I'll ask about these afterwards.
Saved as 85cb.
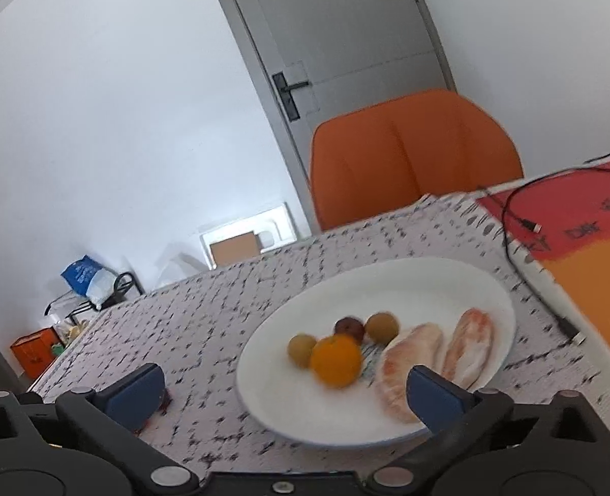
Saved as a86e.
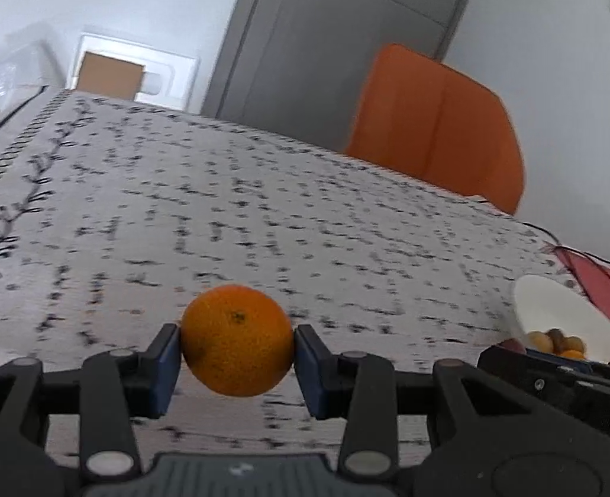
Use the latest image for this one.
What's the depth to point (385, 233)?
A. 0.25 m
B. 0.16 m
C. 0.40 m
C. 0.40 m
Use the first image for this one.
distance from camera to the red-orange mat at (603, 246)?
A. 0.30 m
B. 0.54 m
A. 0.30 m
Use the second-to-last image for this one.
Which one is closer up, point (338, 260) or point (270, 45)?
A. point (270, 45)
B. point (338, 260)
B. point (338, 260)
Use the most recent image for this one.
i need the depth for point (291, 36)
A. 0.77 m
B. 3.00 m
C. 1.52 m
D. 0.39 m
C. 1.52 m
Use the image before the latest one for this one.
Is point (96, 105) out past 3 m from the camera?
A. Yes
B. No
B. No
